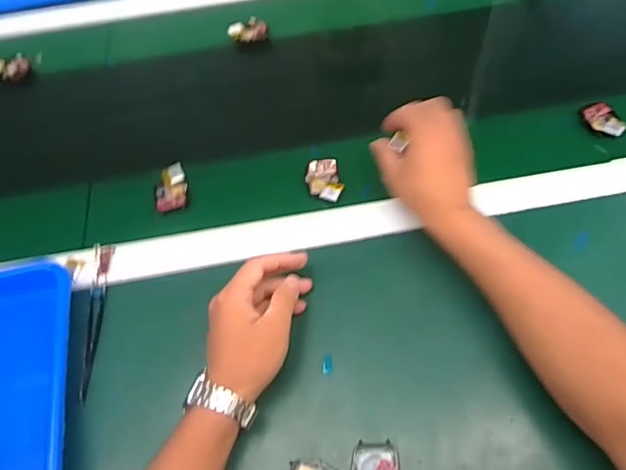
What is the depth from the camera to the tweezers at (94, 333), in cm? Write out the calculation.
Edges: (101, 245), (84, 401)
Real size parallel to the image plane ≈ 15.4 cm
Size in the image = √((101 - 84)² + (401 - 245)²) = 157 px
Focal length ≈ 510 px
Distance = focal length · real size / size in the image = 510 · 15.4 / 157 = 50.0 cm
